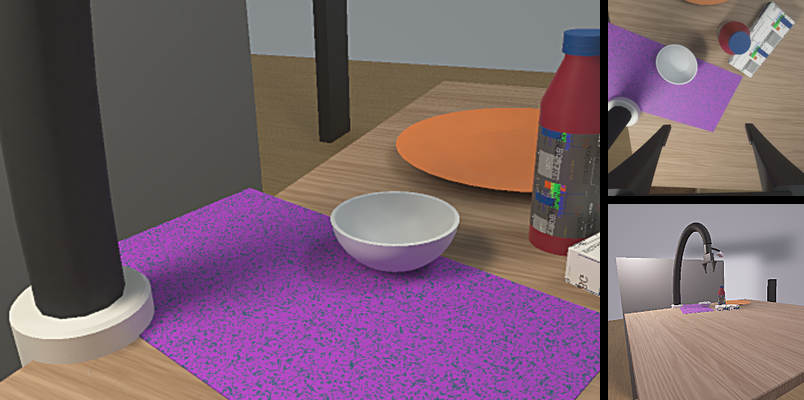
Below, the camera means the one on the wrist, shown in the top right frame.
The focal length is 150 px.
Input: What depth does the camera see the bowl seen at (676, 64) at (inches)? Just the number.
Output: 14.6
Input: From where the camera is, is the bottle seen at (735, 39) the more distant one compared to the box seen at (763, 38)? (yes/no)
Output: no
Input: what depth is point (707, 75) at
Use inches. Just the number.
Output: 15.3
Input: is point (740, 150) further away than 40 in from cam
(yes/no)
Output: no
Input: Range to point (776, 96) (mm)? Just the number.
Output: 415
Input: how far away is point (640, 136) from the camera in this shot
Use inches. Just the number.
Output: 19.4
